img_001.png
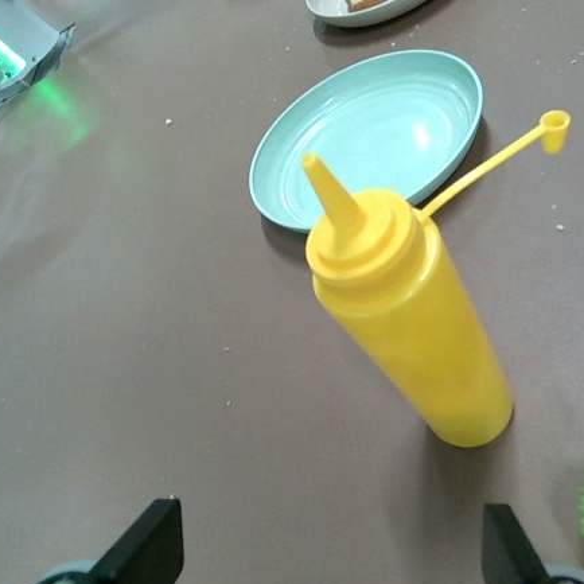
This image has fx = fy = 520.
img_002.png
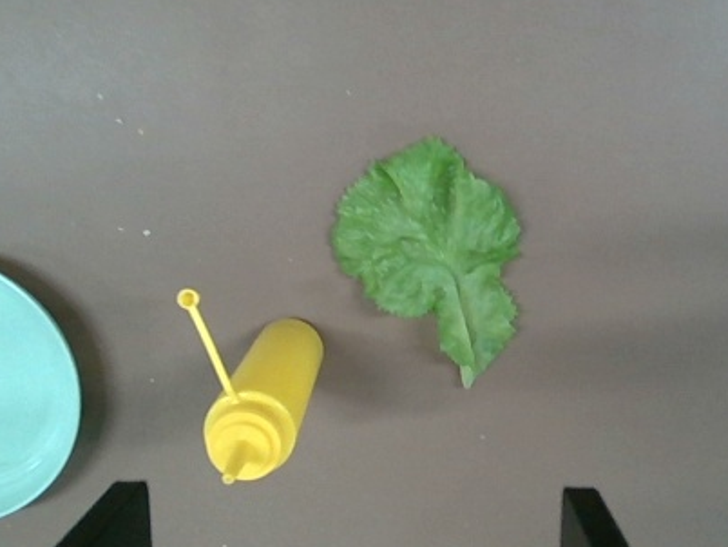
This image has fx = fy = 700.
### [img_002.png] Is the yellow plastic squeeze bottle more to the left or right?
left

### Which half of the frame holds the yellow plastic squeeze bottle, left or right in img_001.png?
right

